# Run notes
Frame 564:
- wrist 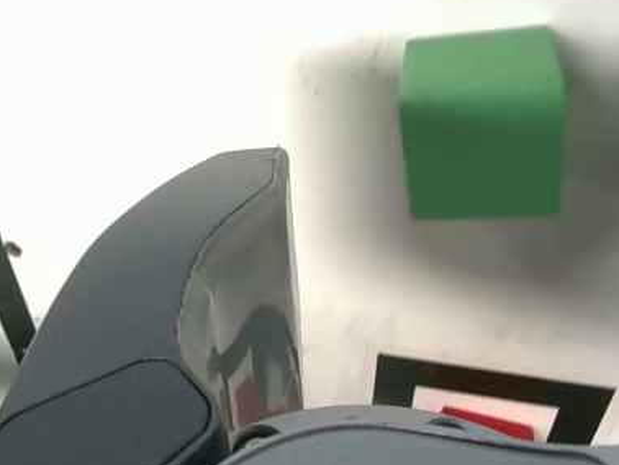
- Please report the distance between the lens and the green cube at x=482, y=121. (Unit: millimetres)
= 164
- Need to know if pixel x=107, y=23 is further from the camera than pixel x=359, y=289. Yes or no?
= No.
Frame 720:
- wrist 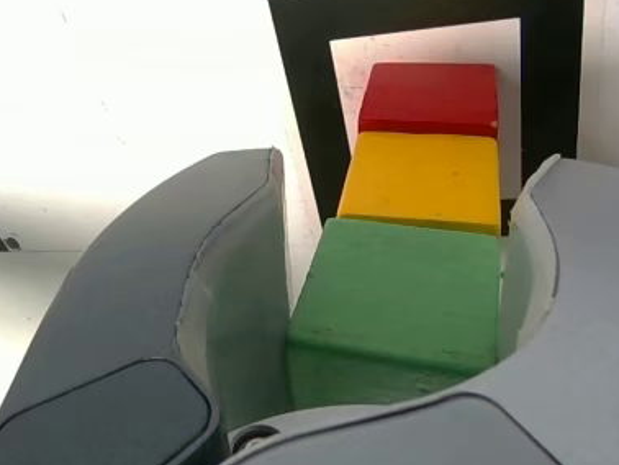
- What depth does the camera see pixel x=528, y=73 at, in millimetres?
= 210
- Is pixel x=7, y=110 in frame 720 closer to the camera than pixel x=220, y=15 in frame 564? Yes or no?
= No.
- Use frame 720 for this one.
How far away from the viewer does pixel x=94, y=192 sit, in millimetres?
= 283
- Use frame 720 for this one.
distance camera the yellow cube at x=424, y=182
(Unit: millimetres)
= 166
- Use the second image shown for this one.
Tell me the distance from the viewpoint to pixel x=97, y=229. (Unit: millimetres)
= 299
